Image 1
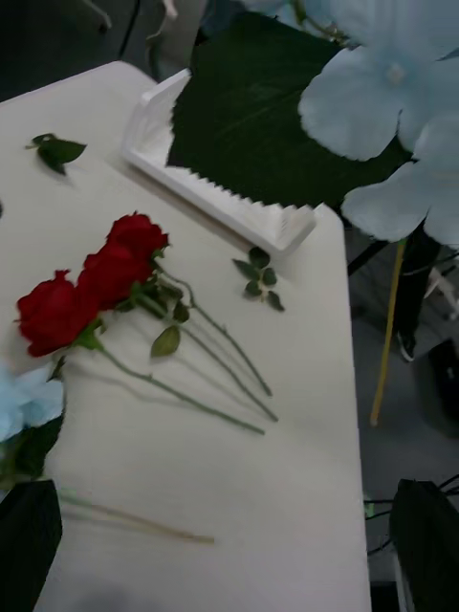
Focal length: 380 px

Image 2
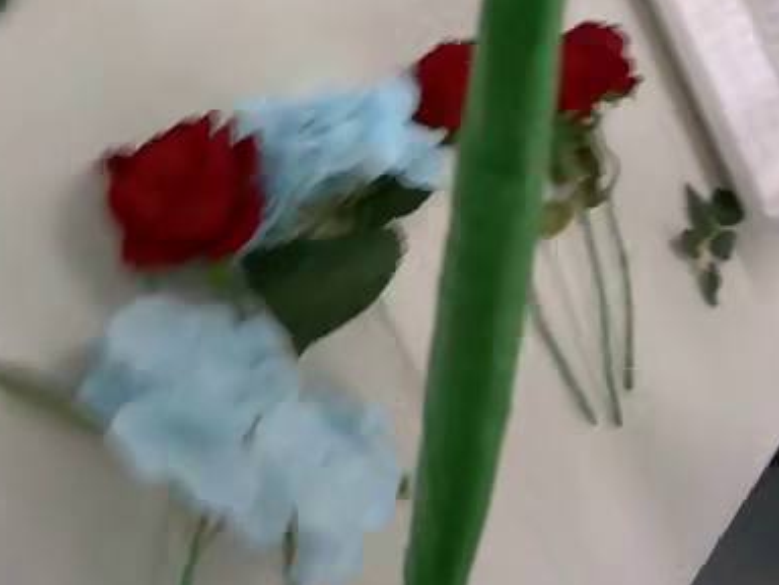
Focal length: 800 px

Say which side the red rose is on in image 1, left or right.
left

